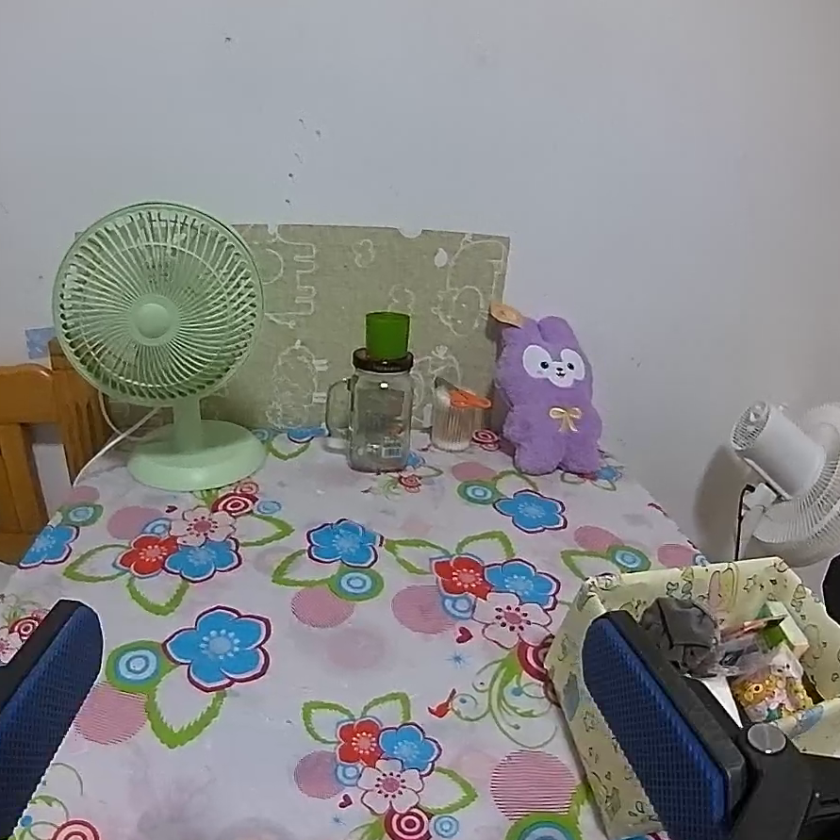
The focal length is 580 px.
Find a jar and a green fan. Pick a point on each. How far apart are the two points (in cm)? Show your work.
Jar: pixel (380, 413), depth: about 67.6 cm
Green fan: pixel (163, 347), depth: about 54.0 cm
Offset in the image plane: about 22.6 cm
Depth offset = 67.6 - 54.0 = 13.6 cm
Distance = sqrt(offset in the image plane^2 + depth offset^2) = sqrt(22.6^2 + 13.6^2) = 26.4 cm
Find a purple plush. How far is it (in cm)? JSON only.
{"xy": [550, 394], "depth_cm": 69.9}
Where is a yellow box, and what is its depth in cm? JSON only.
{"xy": [601, 762], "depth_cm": 28.3}
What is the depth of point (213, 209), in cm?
70.1
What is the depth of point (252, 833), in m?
0.277
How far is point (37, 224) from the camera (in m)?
0.683
